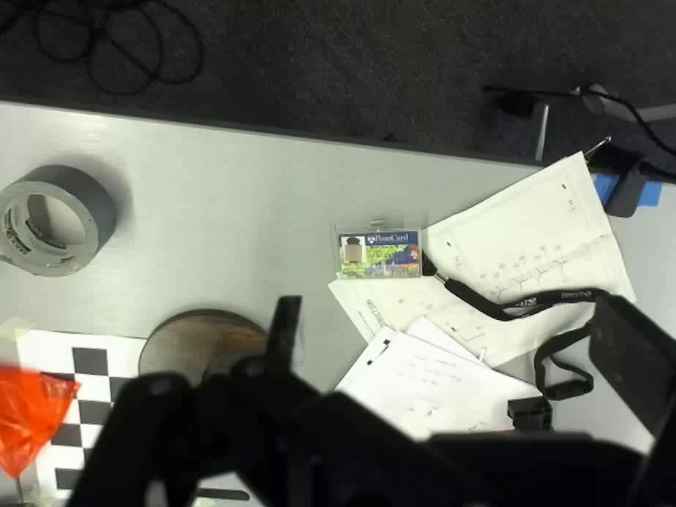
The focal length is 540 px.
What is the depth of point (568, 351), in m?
0.646
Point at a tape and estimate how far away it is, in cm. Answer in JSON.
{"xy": [49, 257], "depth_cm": 54.5}
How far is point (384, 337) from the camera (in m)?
0.632
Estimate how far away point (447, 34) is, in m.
1.179
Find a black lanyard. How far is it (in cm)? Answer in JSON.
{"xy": [535, 303], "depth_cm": 60.6}
